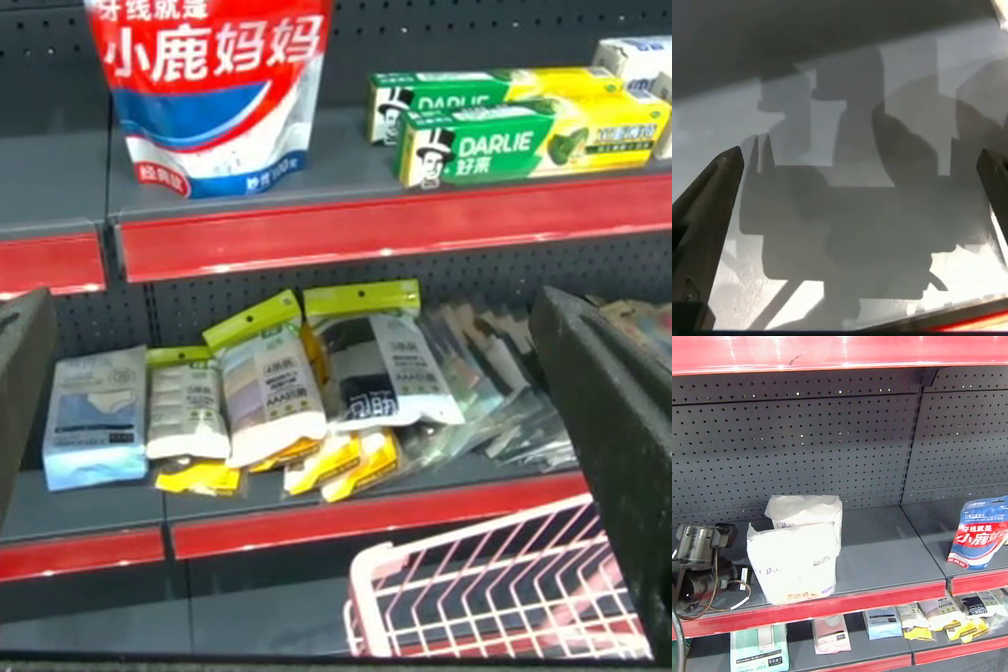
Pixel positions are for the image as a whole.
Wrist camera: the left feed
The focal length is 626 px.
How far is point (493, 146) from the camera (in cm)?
41.7
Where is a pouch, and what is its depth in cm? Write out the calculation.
Pixel: (205, 84)
Edges: (112, 94), (317, 94)
Size in pixels = 317 − 112 = 205 px
Actual size ≈ 13.1 cm
Distance = focal length × actual size / size in pixels = 626 × 13.1 / 205 = 40.0 cm
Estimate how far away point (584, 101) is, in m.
0.432
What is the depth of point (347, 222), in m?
0.422
